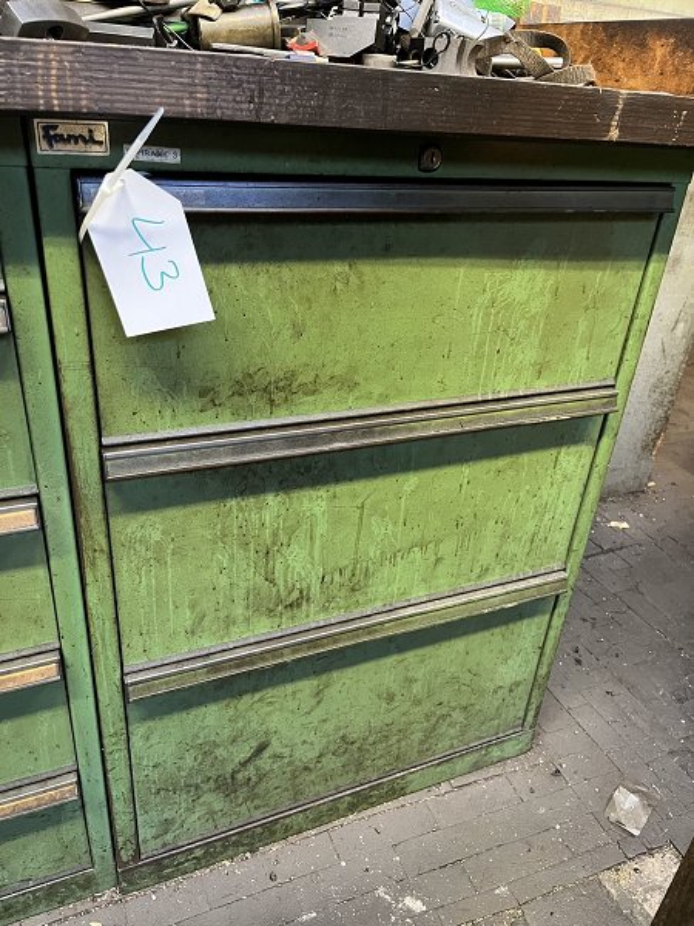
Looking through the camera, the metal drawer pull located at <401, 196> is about 36.8 inches away.
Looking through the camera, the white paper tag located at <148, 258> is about 33.4 inches away.
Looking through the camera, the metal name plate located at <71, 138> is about 31.8 inches away.
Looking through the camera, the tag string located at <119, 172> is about 31.8 inches away.
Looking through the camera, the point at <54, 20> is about 30.5 inches away.
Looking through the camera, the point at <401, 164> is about 36.5 inches away.
